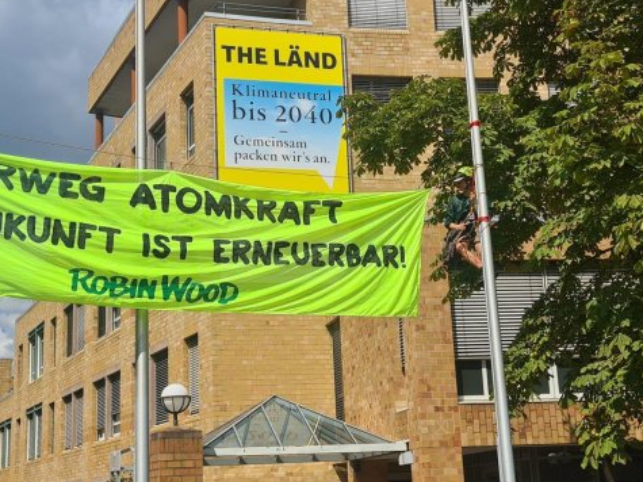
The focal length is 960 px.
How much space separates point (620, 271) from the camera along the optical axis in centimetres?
1201

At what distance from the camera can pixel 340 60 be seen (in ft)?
87.2

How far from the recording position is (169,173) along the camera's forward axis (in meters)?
9.30

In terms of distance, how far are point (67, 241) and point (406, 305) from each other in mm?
3590

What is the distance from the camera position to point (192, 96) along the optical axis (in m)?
27.4

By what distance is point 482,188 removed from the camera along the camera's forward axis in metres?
11.3

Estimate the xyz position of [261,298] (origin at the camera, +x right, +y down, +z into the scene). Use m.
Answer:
(-0.58, 0.56, 9.37)

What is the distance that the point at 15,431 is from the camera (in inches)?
1951

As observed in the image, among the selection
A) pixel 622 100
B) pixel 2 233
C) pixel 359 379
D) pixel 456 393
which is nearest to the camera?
pixel 2 233

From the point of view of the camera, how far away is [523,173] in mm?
12357

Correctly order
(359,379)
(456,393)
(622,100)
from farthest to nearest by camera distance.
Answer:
(359,379), (456,393), (622,100)

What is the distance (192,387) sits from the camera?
83.8 ft

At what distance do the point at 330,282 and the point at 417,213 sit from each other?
1430 mm

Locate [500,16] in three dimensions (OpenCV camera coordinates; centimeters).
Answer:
(251, -315, 1372)

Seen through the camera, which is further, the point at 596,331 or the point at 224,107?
the point at 224,107

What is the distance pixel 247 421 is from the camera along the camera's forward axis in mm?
18962

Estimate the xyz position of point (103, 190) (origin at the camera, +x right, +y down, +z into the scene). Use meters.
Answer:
(-2.03, -0.47, 8.92)

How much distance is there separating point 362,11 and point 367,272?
63.4 feet

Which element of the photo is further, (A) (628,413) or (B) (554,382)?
(B) (554,382)

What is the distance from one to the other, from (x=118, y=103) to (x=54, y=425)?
549 inches

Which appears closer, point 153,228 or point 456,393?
point 153,228

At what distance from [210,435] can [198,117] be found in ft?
33.3

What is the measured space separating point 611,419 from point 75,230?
644 centimetres
